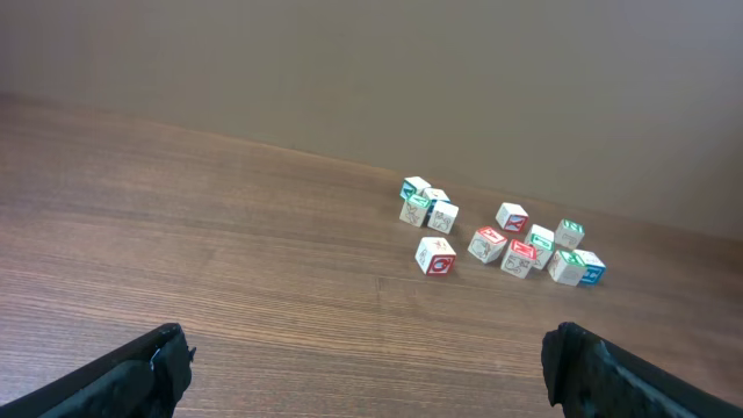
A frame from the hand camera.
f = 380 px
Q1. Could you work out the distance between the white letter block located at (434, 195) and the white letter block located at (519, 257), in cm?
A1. ~14.2 centimetres

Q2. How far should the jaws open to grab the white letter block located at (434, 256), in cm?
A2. ~4.2 centimetres

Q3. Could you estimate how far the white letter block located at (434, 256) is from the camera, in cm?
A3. ~40.6 centimetres

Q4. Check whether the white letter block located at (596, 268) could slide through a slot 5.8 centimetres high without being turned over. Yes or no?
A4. Yes

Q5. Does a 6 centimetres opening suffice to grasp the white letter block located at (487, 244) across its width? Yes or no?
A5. Yes

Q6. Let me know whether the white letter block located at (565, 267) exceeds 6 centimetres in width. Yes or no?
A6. No

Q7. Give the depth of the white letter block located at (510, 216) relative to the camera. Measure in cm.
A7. ~54.1 centimetres

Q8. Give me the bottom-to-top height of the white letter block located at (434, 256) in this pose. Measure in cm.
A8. ~3.0 centimetres

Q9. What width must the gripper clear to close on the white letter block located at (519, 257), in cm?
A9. ~3.2 centimetres

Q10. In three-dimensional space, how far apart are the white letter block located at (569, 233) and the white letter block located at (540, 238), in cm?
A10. ~7.9 centimetres

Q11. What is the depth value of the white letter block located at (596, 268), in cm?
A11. ~46.6 centimetres

